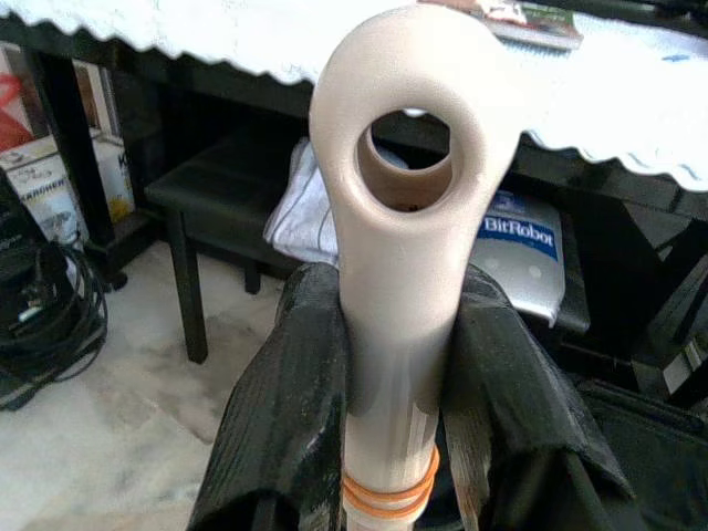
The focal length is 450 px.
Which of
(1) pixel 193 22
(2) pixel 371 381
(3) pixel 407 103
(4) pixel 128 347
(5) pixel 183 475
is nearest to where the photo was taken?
(3) pixel 407 103

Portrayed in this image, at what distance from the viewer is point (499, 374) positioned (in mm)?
61

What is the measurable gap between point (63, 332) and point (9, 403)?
0.524 ft

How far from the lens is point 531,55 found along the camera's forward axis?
1.750ft

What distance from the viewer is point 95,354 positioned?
1.005 metres

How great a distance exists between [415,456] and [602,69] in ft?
1.871

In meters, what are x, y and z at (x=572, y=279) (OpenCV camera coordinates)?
(0.329, 0.026, 0.696)

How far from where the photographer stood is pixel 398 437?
91mm

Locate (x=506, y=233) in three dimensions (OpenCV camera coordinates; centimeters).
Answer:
(22.2, -4.3, 68.5)

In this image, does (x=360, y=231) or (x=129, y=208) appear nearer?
(x=360, y=231)

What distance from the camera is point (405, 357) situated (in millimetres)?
76

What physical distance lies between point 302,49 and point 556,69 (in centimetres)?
32.1

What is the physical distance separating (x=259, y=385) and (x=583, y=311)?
69.6cm

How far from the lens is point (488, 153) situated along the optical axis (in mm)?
61

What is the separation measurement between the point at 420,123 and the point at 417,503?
22.37 inches

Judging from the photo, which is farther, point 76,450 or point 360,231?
point 76,450

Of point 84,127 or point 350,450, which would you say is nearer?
point 350,450

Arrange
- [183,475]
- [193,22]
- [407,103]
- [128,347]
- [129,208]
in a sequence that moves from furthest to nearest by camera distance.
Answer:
[129,208] > [128,347] > [183,475] > [193,22] > [407,103]

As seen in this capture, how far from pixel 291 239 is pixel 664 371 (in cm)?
92.4

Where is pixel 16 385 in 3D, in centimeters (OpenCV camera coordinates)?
(-67.3, 24.1, 86.9)

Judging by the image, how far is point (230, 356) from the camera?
1074mm

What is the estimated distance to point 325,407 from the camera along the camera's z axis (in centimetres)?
5.9

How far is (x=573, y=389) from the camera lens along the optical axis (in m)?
0.063
